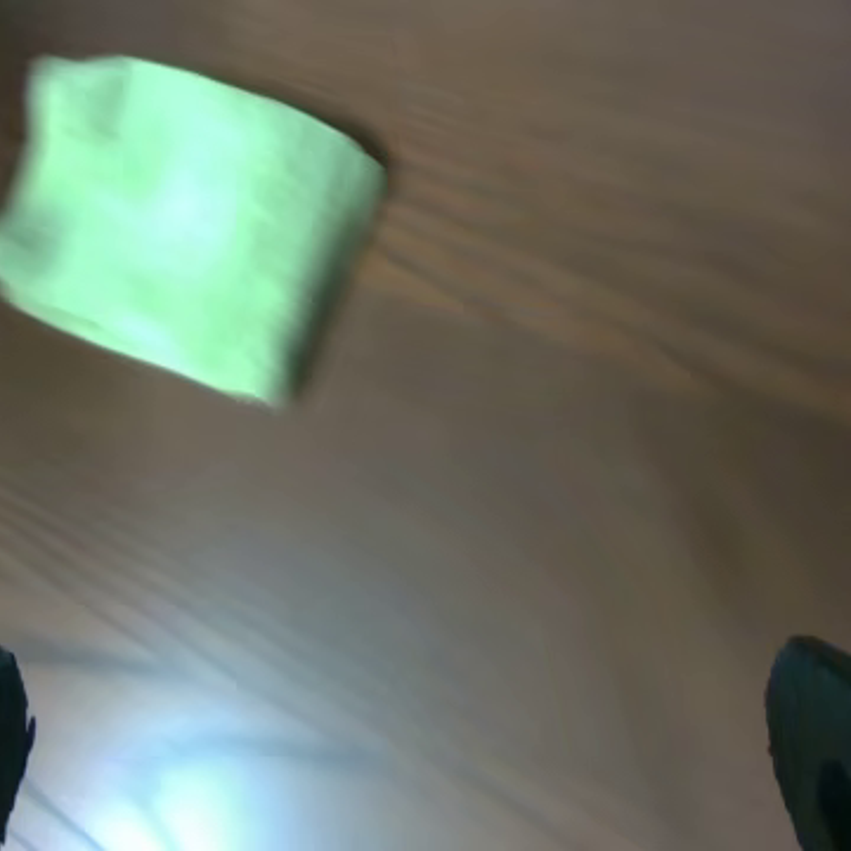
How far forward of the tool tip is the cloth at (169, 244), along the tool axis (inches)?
roughly 10.3in
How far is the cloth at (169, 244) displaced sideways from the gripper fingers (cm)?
left by 9.4cm
